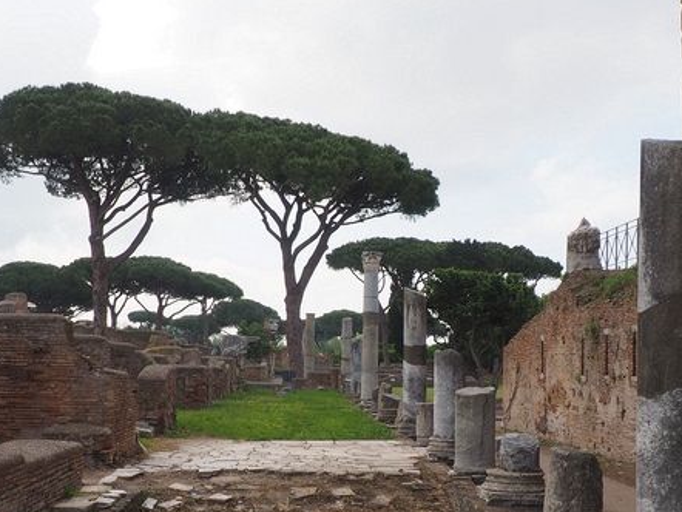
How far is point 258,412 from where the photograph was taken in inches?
902

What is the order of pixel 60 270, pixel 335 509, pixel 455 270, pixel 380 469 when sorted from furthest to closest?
1. pixel 60 270
2. pixel 455 270
3. pixel 380 469
4. pixel 335 509

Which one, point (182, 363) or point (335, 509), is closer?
point (335, 509)

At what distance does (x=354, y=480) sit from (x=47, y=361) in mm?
4020

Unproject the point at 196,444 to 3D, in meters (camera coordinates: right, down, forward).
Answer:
(-2.38, 3.11, 15.21)

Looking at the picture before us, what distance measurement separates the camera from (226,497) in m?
9.91

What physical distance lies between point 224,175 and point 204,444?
17.6 metres

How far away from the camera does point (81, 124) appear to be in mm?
27401

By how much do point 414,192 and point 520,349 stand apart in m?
10.4

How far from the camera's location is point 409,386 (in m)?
18.6

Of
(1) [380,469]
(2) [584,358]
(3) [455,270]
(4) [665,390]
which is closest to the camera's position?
(4) [665,390]

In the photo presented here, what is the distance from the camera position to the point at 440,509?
10422 mm

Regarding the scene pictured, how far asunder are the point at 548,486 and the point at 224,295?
160 ft

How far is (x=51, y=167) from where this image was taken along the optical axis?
28.9 meters

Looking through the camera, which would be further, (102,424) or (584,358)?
(584,358)

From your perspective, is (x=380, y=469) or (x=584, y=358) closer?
(x=380, y=469)

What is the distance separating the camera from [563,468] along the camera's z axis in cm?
724

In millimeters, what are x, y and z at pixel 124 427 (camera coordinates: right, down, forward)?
(-2857, 2264, 12116)

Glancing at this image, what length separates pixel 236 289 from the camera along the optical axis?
190 feet

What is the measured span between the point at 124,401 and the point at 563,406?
37.1 ft

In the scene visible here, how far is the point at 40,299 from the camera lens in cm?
4482

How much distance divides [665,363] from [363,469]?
6985 mm

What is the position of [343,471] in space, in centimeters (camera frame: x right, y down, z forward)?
(3, 279, 1202)
